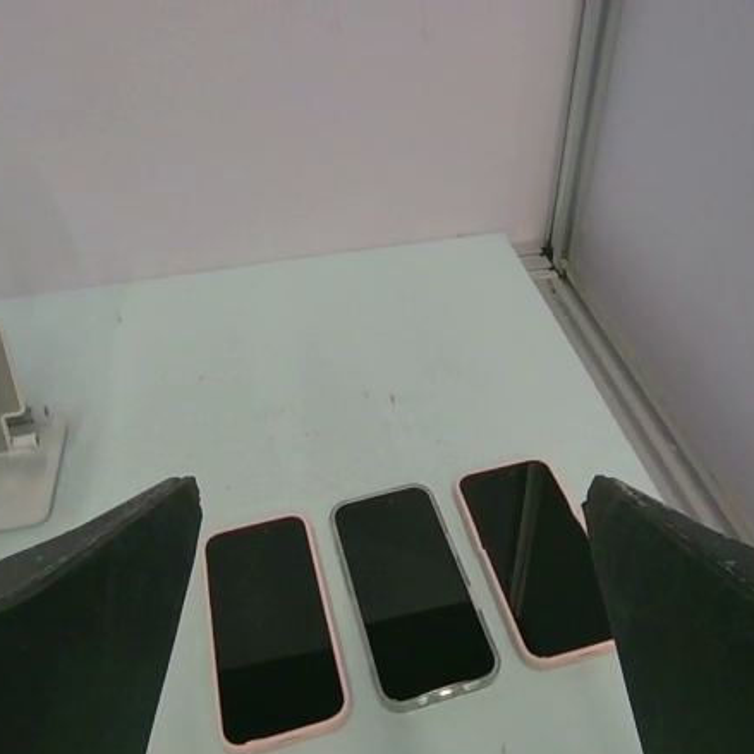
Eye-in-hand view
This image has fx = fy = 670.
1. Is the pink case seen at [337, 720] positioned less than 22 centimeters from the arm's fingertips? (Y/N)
N.
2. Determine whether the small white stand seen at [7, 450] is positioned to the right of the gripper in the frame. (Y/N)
N.
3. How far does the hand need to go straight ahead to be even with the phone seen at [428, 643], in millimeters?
68 millimeters.
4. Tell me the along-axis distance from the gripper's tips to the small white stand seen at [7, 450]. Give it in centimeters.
19.5 centimeters.
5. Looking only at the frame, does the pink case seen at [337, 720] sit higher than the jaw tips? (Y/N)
N.
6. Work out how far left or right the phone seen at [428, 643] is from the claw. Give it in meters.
0.021 meters to the right.
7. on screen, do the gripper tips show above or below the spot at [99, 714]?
Above.
